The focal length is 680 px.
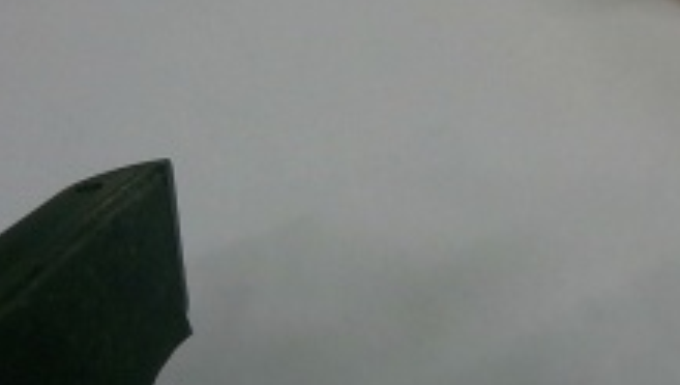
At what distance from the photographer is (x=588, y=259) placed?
0.154 m

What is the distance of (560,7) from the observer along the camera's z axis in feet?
0.695

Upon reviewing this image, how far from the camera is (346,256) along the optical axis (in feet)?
0.509

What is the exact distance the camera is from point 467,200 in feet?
0.539

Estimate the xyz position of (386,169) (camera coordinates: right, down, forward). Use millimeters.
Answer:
(12, -6, 170)

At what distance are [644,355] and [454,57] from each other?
0.326ft

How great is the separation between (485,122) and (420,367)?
7.2 cm

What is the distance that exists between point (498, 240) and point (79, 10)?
0.443 feet

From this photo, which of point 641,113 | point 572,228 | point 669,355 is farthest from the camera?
point 641,113

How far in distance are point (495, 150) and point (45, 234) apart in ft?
0.402

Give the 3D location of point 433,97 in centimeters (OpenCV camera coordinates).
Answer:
(2.6, -2.6, 18.6)

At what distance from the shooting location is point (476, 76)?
19.1 centimetres

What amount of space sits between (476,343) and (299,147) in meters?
0.066

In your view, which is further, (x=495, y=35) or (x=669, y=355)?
(x=495, y=35)

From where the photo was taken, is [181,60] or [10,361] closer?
[10,361]

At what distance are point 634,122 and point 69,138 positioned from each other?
0.148 m

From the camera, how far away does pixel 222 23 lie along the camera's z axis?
201mm

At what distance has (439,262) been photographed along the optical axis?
15.4 centimetres

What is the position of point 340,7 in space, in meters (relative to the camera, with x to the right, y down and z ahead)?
(0.001, -0.057, 0.208)

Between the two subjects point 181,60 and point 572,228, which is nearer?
point 572,228

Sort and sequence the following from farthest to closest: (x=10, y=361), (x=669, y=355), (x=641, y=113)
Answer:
(x=641, y=113) > (x=669, y=355) > (x=10, y=361)

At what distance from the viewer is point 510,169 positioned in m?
0.171

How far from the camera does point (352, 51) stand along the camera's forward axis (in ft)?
0.642
